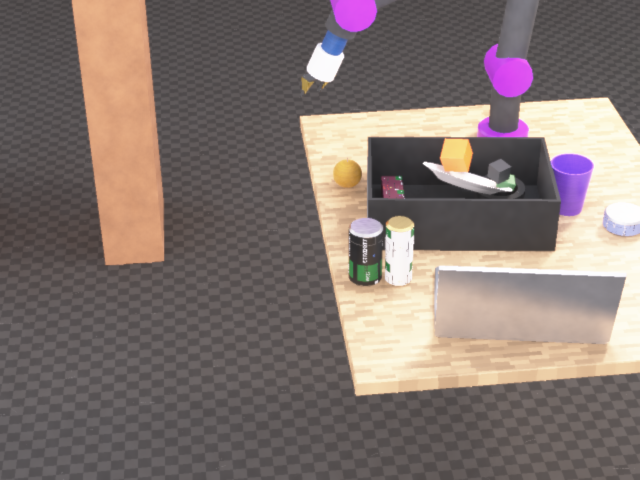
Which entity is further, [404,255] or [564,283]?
[404,255]

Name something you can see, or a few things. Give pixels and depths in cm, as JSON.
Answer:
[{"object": "block", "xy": [456, 155], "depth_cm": 257.6}]

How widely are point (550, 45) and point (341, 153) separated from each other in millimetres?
2528

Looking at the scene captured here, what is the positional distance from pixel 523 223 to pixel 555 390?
3.220ft

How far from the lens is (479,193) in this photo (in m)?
2.60

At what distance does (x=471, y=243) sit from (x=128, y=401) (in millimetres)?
1218

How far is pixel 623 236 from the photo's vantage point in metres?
2.55

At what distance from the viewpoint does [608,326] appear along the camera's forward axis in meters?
2.21

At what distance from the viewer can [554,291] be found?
84.37 inches

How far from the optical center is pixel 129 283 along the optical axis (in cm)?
374.5

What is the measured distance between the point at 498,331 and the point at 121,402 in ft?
4.52

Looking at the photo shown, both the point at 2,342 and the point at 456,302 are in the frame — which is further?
the point at 2,342

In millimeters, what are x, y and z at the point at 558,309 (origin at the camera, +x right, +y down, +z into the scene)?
(421, 123, 2182)

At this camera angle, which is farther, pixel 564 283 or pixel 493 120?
pixel 493 120

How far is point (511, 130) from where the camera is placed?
2.85 m

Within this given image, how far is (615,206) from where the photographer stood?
2.58m

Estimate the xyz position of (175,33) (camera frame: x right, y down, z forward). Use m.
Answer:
(-0.615, -0.878, 5.259)

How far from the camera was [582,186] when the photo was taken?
256.8 centimetres
